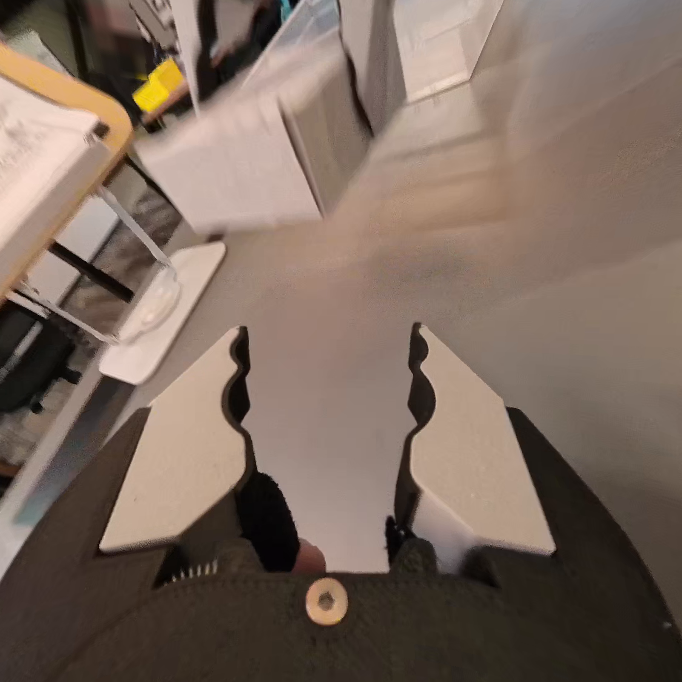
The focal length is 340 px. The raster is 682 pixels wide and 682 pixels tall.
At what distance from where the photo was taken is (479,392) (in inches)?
3.74

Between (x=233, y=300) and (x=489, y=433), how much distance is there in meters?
0.367

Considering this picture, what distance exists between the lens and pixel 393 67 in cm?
22.5

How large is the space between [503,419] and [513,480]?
0.063 feet

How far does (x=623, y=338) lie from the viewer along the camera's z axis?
0.592 ft

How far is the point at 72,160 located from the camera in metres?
0.360

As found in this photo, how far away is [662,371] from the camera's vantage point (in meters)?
0.165

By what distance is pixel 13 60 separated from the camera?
40.6cm

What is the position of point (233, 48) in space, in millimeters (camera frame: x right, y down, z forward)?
(-605, -1626, 2033)

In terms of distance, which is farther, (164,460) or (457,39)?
(457,39)

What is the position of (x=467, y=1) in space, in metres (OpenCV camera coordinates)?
(0.164, -0.439, 0.487)

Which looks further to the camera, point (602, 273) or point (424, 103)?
point (424, 103)

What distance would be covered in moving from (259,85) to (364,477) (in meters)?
0.239

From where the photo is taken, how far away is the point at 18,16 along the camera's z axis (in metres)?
4.882

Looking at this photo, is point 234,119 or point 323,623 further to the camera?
point 234,119

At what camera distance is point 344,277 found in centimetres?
32.1

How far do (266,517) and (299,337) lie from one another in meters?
0.152

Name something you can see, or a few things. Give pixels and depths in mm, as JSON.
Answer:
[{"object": "grey table", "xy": [584, 308], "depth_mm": 199}]
